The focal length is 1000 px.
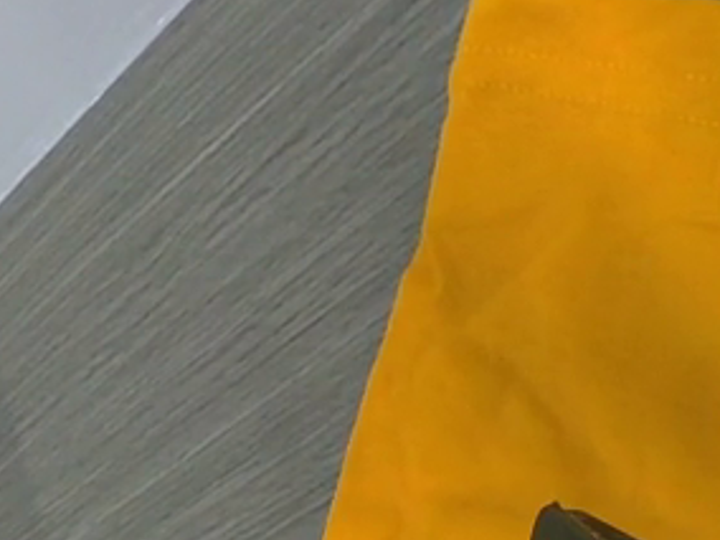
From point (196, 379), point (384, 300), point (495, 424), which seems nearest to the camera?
point (495, 424)

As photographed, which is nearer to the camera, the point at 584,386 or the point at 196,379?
the point at 584,386

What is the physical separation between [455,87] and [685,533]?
102 mm

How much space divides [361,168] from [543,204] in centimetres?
5.2

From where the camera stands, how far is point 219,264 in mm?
265

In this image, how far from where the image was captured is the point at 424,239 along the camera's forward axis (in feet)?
0.728

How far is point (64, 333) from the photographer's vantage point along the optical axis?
0.301m

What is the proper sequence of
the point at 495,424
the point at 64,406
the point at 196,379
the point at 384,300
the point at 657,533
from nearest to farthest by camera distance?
the point at 657,533 < the point at 495,424 < the point at 384,300 < the point at 196,379 < the point at 64,406

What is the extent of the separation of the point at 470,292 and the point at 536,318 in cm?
1.6

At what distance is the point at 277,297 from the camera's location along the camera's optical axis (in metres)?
0.252

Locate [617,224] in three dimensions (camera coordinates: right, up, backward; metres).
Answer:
(0.049, 0.008, -0.199)

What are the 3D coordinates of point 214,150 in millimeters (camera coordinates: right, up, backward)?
(-39, 31, -271)

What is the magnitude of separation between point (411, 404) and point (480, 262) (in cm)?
3.5

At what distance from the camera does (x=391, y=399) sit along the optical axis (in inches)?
8.83

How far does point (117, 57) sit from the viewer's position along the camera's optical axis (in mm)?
293

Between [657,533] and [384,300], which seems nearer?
[657,533]

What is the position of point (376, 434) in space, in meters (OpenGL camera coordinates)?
(0.004, -0.038, -0.226)

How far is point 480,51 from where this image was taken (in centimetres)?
21.6

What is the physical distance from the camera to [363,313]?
236 mm

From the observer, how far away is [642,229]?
196mm

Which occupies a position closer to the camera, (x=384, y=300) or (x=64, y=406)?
(x=384, y=300)

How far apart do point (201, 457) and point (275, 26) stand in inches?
4.46

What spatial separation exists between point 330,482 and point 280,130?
0.090 metres
